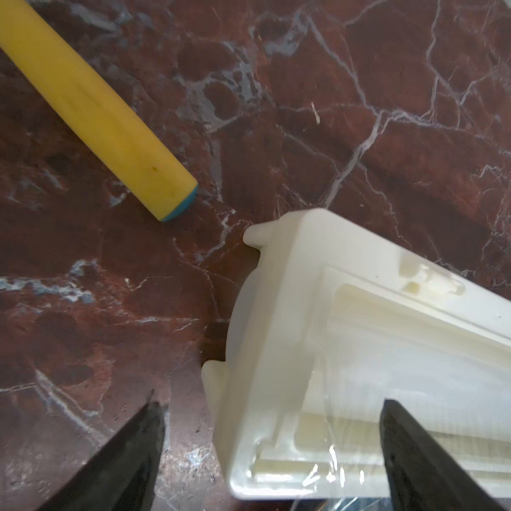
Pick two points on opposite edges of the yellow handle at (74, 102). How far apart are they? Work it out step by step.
Physical span: about 2.1 cm
Edge pixels: (60, 116), (100, 77)
Span in the image = sqrt((100 - 60)^2 + (116 - 77)^2) = 56 px
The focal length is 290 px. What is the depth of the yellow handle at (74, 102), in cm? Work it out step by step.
Depth = focal length * physical span / span in the image = 290 * 2.1 / 56 = 10.9 cm
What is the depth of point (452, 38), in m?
0.220
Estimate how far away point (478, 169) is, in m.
0.240
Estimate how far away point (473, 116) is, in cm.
23.4
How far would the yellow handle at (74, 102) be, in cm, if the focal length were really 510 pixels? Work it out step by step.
Depth = focal length * physical span / span in the image = 510 * 2.1 / 56 = 19.1 cm
